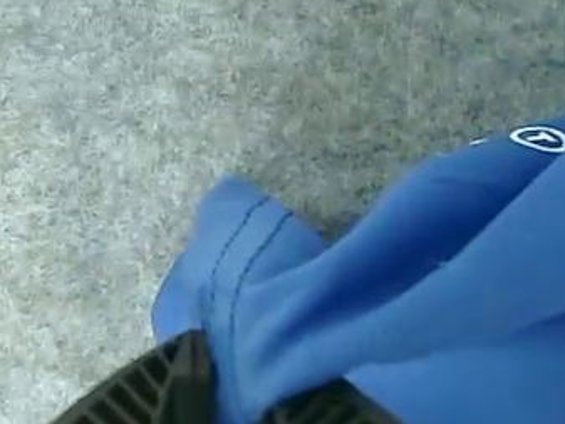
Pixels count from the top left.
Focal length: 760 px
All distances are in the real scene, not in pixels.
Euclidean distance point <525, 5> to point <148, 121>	0.103 m
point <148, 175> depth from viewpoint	0.204 m
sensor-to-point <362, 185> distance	0.201 m
